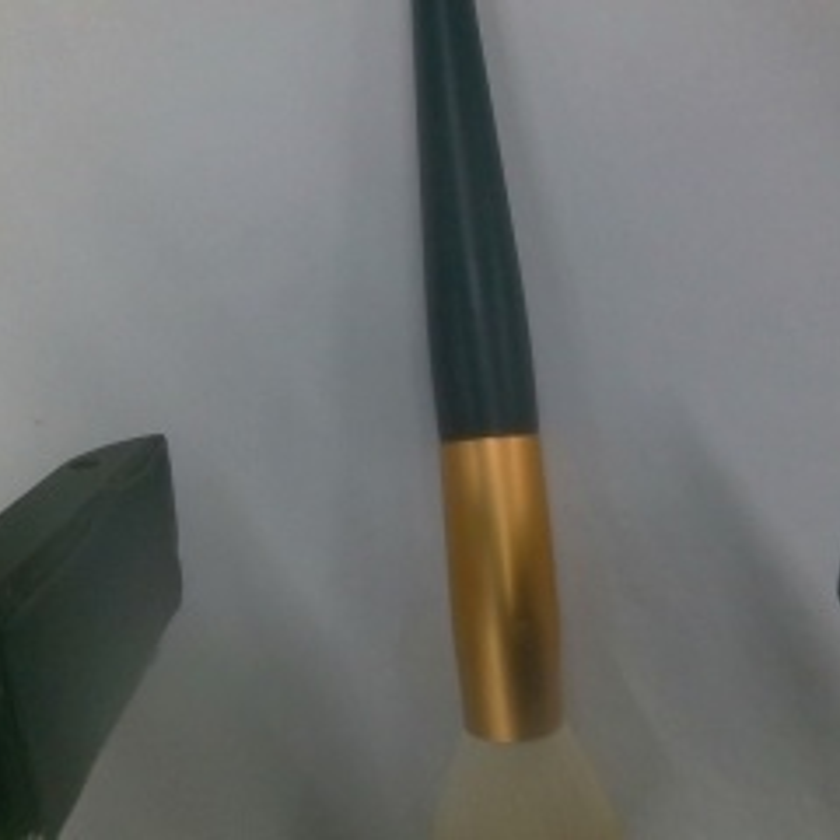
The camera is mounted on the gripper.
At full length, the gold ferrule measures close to 5 centimeters.
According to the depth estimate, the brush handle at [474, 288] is 12 centimeters from the camera.
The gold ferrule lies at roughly 12 centimeters from the camera.
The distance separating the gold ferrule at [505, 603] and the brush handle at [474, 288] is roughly 5 centimeters.
